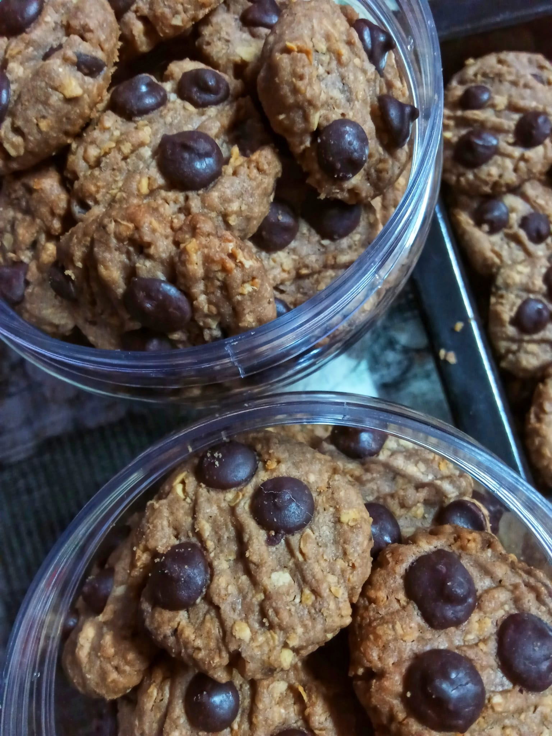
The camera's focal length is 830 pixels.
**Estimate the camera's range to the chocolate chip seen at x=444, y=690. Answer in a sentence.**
The depth is 5.4 inches.

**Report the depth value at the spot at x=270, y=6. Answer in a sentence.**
The spot at x=270, y=6 sits about 6.3 inches away.

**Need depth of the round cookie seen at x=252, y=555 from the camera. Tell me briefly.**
5.6 inches, roughly.

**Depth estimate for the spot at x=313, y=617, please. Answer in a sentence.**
Its depth is about 5.4 inches.

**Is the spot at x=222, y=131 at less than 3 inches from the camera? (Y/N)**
N

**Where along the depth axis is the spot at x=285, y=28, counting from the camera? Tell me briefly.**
5.8 inches.

